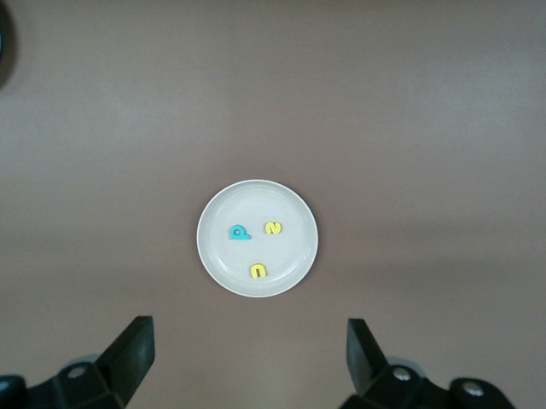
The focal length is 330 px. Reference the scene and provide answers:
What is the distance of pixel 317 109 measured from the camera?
1.738ft

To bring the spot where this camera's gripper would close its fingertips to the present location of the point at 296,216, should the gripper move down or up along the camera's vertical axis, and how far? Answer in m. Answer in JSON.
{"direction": "up", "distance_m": 0.043}

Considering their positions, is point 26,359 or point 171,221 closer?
point 171,221

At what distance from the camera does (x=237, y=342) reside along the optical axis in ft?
1.950

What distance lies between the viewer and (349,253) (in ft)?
1.848

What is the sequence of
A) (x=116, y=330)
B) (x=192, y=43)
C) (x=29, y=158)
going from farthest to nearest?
(x=116, y=330) → (x=29, y=158) → (x=192, y=43)

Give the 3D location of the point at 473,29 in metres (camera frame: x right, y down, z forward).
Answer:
(0.306, -0.273, 0.505)

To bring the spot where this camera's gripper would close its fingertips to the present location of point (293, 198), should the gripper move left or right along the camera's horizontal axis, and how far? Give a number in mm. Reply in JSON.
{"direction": "right", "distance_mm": 40}

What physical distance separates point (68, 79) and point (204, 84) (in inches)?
8.81

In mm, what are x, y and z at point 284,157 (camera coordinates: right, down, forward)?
(15, -80, 542)

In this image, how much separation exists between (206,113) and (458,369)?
2.064 ft

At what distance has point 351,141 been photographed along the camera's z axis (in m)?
0.536

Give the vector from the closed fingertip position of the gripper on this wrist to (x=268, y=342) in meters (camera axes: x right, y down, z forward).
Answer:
(-0.002, 0.187, 0.429)

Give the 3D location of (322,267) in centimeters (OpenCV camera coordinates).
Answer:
(8.1, 10.7, 56.8)

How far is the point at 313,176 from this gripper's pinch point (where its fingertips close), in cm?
40.4

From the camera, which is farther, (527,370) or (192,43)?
(527,370)

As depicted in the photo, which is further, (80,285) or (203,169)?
(80,285)

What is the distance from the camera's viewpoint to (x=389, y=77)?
51.9 cm

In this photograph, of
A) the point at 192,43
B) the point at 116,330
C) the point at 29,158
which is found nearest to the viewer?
the point at 192,43

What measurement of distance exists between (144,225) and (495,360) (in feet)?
2.177

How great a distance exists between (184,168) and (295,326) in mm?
337

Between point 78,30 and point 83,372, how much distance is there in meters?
0.591

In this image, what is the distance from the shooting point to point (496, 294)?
1.857 ft

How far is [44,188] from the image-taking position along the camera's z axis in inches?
22.13

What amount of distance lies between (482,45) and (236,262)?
20.58 inches

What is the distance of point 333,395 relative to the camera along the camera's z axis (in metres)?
0.604

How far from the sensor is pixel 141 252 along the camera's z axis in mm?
574
